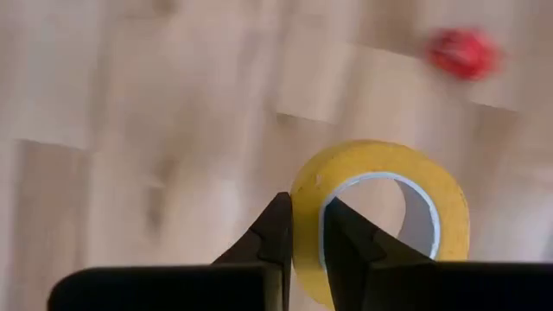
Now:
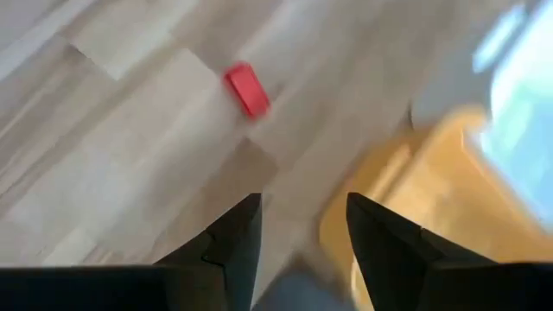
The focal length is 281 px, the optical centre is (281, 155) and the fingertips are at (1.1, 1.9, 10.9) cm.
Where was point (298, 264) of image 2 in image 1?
out of view
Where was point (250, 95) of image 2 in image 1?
[473, 56]
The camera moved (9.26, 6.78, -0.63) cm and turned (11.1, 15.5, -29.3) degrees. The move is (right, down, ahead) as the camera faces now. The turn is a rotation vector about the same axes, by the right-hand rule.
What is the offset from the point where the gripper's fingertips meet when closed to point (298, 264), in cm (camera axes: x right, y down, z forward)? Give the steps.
Same point in image 1: out of view, so can't triangulate
Depth by eye ~ 23.1 cm
Right of the camera = (x - centre x) * depth / focal length = (298 - 281) * 23.1 / 281 = 1.4 cm
Down from the camera = (y - centre y) * depth / focal length = (264 - 155) * 23.1 / 281 = 9.0 cm
Offset = (right, down, depth) - fingertips = (1.4, 9.0, 23.1) - (1.1, 1.9, 10.9) = (0.3, 7.1, 12.2) cm
Between the fingers? no
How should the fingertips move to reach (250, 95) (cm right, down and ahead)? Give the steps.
Same point in image 1: (473, 56)
Lens distortion: small
With the camera's turn undone = (473, 56) rotated by (-11.1, -15.5, 29.3) degrees = (384, 193)
Shift in x = 384 - 250 = 134 px
Pixels from centre = 384 - 281 = 103 px
Depth = (focal length * move right - pixels from centre * move ahead) / shift = (281 * 9.26 - 103 * (-0.63)) / 134 = (2602.06 - (-64.89)) / 134 = 2666.95 / 134 = 19.9 cm
Right of the camera = (x - centre x) * depth / focal length = (250 - 281) * 19.9 / 281 = -2.2 cm
Down from the camera = (y - centre y) * depth / focal length = (95 - 155) * 19.9 / 281 = -4.2 cm
Offset = (right, down, depth) - fingertips = (-2.2, -4.2, 19.9) - (1.1, 1.9, 10.9) = (-3.3, -6.1, 9.0) cm
Between the fingers? no
